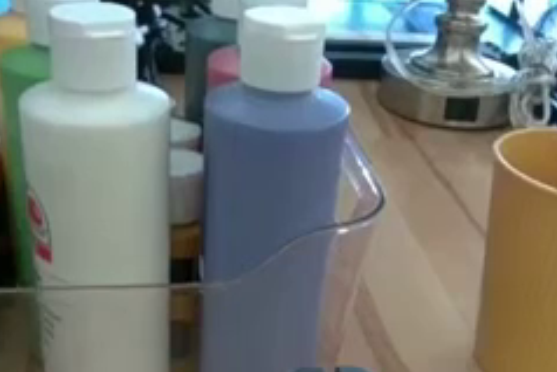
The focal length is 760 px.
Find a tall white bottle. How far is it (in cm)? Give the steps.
Pixel: (94, 115)
Endpoints: (31, 224), (167, 224)
Span in pixels = 167 − 31 = 136 px
Physical span ≈ 4.5 cm
Distance from the camera = focal length × physical span / span in pixels = 760 × 4.5 / 136 = 25.1 cm
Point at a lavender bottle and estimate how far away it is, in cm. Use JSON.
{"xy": [274, 118], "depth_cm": 24.3}
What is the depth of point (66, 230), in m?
0.246
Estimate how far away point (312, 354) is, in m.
0.289
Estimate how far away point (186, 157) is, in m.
0.285
